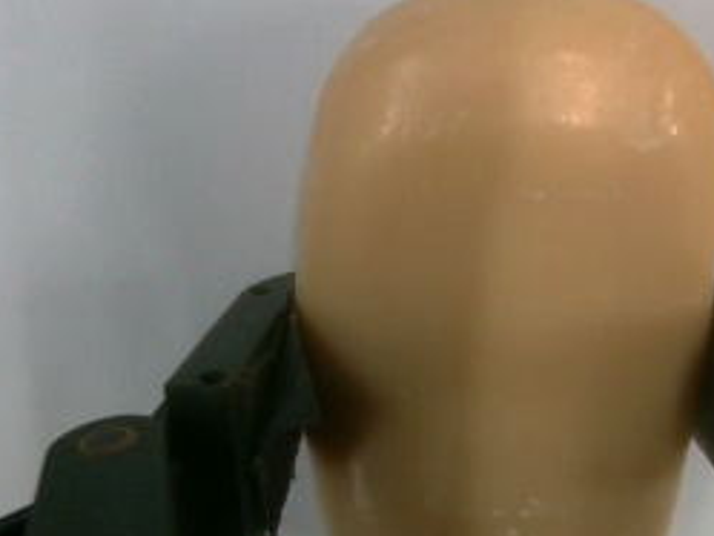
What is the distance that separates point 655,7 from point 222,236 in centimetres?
7.6

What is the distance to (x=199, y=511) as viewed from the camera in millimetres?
73

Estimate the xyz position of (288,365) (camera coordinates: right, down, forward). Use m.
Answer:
(-0.009, 0.013, 0.085)

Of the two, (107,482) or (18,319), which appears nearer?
(107,482)

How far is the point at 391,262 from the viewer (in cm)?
7.6

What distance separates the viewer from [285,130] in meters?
0.101

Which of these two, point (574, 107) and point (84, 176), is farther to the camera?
point (84, 176)

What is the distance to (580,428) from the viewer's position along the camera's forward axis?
0.078m

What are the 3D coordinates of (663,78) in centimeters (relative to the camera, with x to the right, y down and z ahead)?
(3.6, -2.2, 6.9)

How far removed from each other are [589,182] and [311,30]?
1.96 inches

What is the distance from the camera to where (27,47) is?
103mm

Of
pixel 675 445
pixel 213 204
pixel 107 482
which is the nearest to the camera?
pixel 107 482

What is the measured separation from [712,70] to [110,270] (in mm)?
102

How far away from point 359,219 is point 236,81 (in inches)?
1.48

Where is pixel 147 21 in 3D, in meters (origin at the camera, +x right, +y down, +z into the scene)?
(-0.031, -0.037, 0.099)

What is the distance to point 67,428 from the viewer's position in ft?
0.408

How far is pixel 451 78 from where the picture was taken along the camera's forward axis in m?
0.069

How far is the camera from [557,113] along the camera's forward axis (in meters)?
0.068

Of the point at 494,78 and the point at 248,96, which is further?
the point at 248,96

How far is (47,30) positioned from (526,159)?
78 millimetres

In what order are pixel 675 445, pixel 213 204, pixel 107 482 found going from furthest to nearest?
pixel 213 204
pixel 675 445
pixel 107 482

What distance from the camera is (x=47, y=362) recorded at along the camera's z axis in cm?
12.1

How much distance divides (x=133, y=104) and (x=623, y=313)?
3.17 inches
